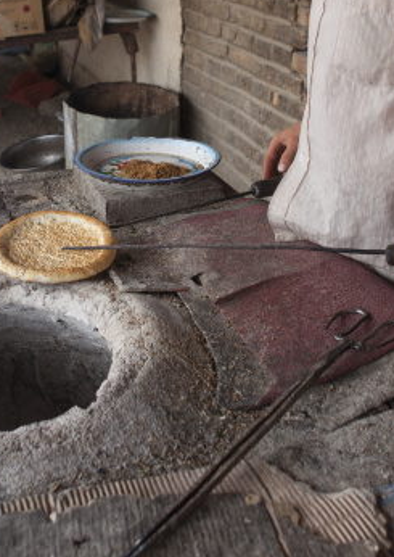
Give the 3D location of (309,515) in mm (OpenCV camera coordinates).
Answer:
(198, 416, 1513)

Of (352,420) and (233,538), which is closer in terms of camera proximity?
(233,538)

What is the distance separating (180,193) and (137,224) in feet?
0.65

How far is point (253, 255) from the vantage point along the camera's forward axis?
2291 millimetres

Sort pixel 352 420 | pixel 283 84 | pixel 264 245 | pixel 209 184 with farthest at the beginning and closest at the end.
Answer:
pixel 283 84, pixel 209 184, pixel 264 245, pixel 352 420

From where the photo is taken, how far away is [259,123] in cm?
398

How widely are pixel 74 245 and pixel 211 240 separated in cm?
41

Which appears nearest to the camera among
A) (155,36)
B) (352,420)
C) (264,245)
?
(352,420)

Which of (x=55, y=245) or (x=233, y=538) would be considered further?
(x=55, y=245)

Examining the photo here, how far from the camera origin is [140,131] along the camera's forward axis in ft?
13.7

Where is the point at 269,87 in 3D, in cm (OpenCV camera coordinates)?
(35, -92, 382)

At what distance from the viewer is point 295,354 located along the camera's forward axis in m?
1.91

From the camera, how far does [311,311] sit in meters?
2.03

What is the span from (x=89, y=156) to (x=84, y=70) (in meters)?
3.90

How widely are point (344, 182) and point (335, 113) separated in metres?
0.18

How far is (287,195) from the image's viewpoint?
224 centimetres

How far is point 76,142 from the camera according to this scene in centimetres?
411

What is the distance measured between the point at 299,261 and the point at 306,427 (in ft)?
1.95

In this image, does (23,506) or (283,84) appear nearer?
(23,506)

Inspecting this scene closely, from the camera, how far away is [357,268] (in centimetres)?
217

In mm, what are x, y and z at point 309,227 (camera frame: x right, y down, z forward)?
(302, -140, 2185)

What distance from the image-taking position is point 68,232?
8.02 feet

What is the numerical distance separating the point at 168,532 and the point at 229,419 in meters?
0.36
